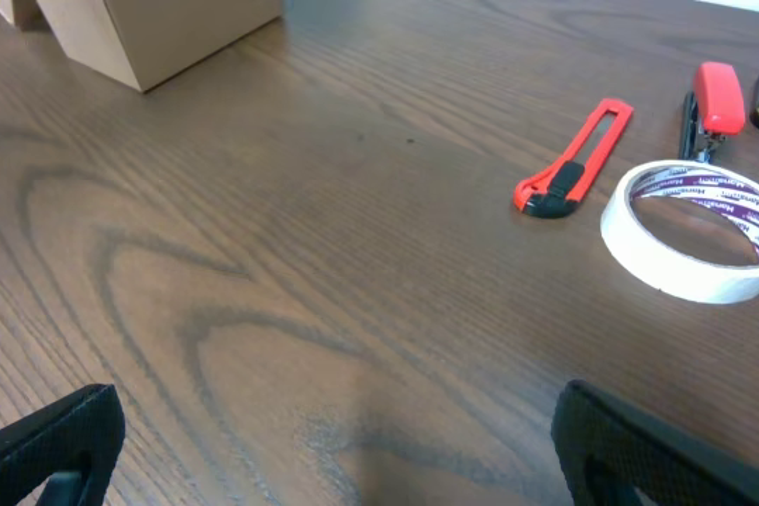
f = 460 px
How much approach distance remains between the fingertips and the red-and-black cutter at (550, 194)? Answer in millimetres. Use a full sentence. Depth-wise, along the approach, the red-and-black cutter at (550, 194) lies in front of the fingers by 202 millimetres.
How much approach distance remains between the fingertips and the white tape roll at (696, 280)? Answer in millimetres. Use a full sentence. Depth-wise, along the approach, the white tape roll at (696, 280) lies in front of the fingers by 135 millimetres.
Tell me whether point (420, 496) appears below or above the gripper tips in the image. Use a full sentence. In the image, point (420, 496) is below the gripper tips.
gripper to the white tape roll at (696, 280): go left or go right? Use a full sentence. To center on the white tape roll at (696, 280), the arm must translate right.
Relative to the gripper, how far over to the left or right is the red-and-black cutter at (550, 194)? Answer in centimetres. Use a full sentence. I need to move sideways to line up with the red-and-black cutter at (550, 194), and the move is 13.4 centimetres to the right.
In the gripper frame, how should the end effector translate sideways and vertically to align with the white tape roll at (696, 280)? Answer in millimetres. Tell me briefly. It's 186 millimetres to the right and 39 millimetres down.
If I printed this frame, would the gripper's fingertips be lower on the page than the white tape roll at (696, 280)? Yes.
